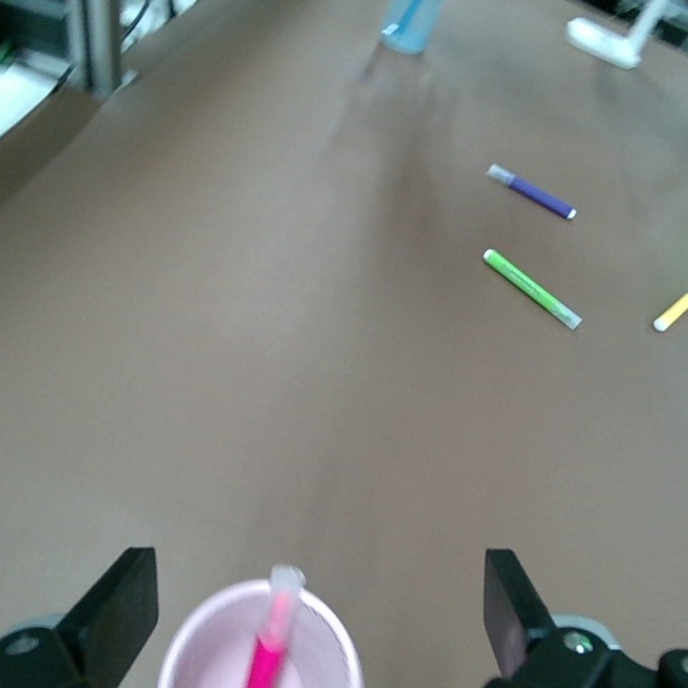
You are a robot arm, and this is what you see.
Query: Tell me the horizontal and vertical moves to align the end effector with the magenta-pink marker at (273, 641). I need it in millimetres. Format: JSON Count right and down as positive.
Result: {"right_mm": -32, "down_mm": 91}
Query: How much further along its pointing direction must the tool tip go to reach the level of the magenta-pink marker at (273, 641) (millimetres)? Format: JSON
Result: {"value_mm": 101}
